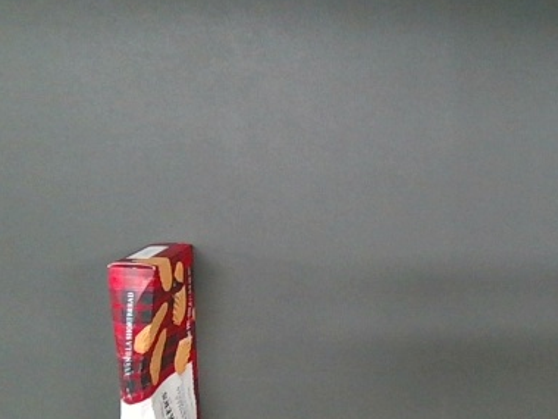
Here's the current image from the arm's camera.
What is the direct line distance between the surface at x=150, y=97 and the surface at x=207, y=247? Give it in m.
Straight line: 0.146 m.
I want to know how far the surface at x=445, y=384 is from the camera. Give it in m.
Looks like 0.539 m.
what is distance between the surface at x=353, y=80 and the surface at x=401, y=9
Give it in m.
Looks like 0.075 m.
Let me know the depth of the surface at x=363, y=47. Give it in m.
The surface at x=363, y=47 sits about 0.521 m away.
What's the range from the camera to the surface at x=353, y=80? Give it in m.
0.525 m.
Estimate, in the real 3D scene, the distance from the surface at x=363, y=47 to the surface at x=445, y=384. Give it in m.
~0.331 m
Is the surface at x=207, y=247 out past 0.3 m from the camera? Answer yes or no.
Yes.
